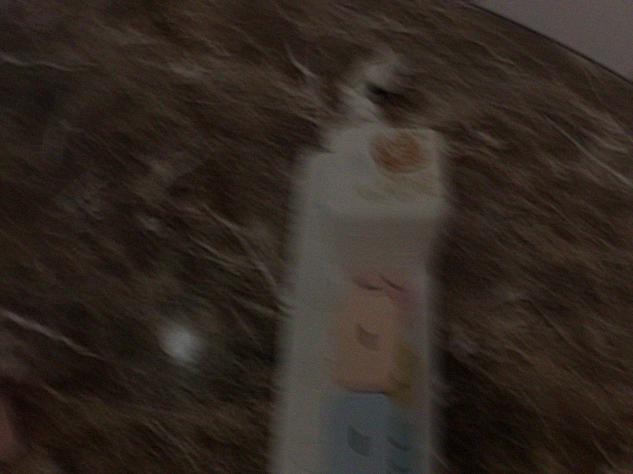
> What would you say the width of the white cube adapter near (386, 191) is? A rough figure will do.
6cm.
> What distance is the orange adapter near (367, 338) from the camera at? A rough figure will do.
21cm.
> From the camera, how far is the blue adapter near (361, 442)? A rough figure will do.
19cm.
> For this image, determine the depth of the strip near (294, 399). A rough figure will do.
24cm.
